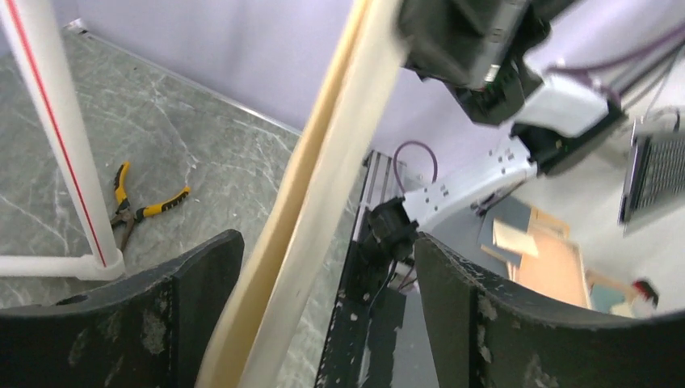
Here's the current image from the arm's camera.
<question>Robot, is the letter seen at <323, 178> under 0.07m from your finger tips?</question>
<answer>yes</answer>
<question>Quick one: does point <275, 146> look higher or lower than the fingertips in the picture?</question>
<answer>higher</answer>
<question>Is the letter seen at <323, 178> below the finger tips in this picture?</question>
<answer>no</answer>
